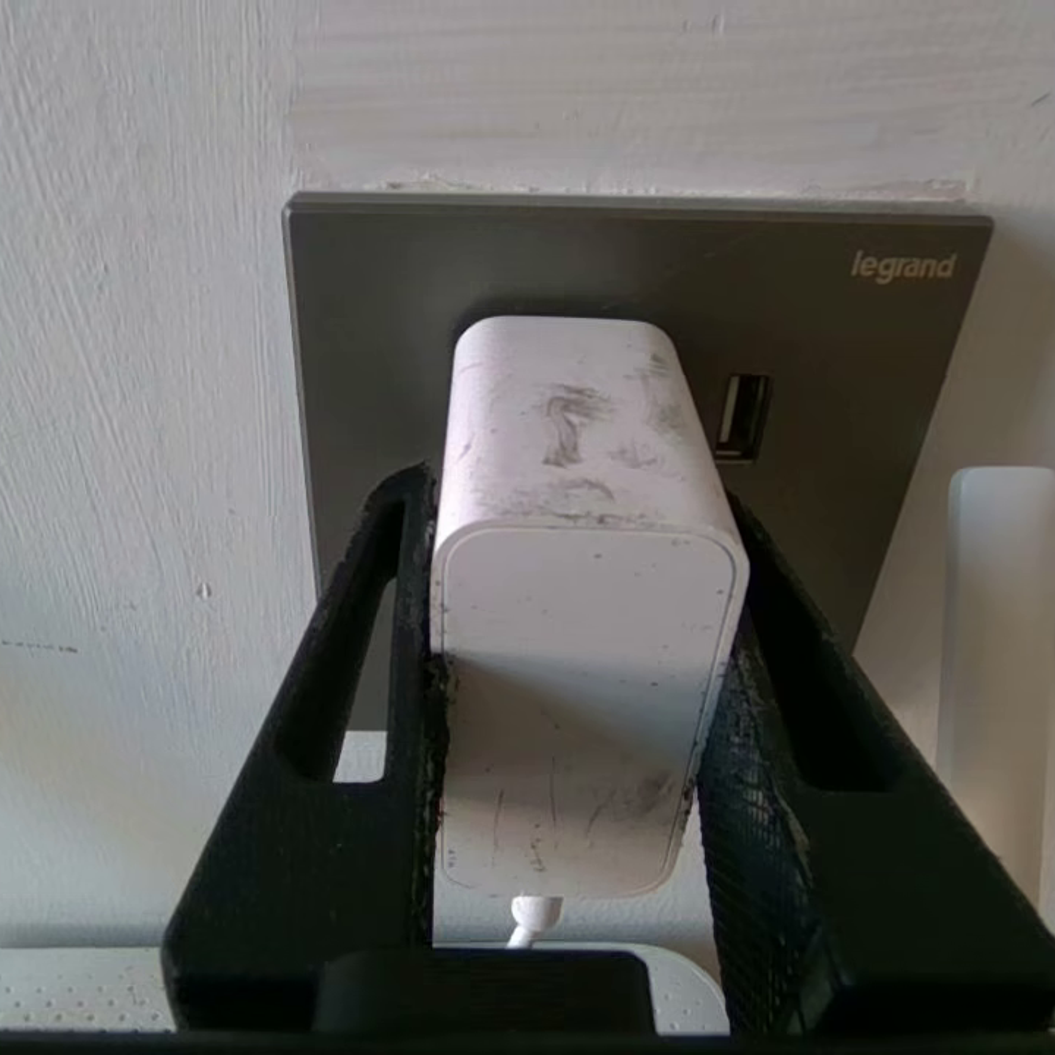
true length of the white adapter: 0.074 meters
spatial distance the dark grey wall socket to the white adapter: 0.062 meters
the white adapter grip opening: 0.031 meters
